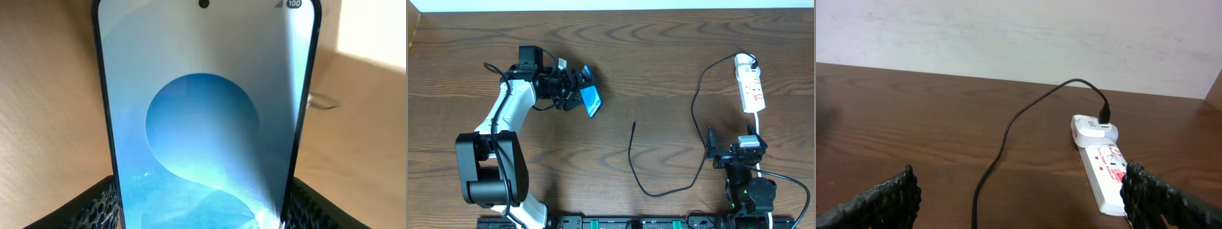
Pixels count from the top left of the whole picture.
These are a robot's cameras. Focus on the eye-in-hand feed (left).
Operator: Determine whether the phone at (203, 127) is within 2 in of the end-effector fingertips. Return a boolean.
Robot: True
